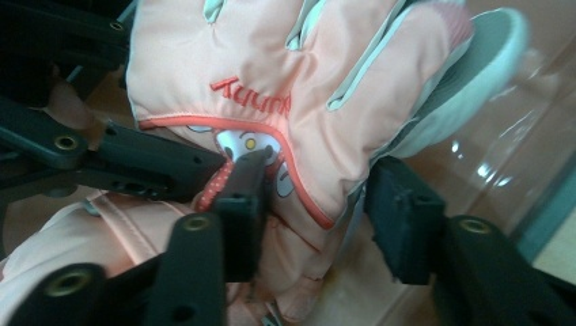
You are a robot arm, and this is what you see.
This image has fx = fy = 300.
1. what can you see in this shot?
a peach-pink glove with red stitched lettering and a cartoon face, black gripper parts, and a shiny brownish surface behind.
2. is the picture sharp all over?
no, it's a bit soft and blurry
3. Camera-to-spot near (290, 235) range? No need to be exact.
Roughly 10 centimeters from the viewpoint.
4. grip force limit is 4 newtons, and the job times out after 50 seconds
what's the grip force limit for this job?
4 newtons
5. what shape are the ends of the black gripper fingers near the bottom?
blocky, roughly rectangular
